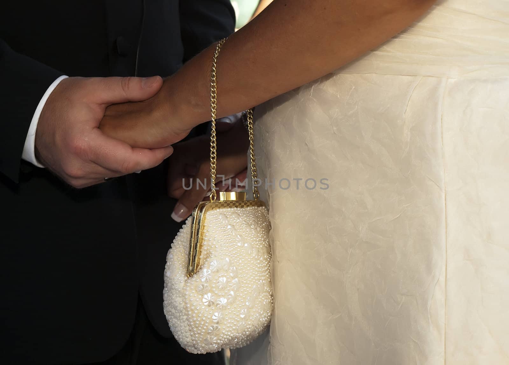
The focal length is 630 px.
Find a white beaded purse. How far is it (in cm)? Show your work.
Position in the image: (221, 266)
Endpoints: (213, 349), (224, 39)
Size in pixels = √((224 - 213)² + (349 - 39)²) = 310 px
Actual size ≈ 25.5 cm
Distance = focal length · actual size / size in pixels = 630 · 25.5 / 310 = 51.8 cm
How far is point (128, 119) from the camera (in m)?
0.573
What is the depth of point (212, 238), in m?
0.518
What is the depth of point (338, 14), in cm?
44.5
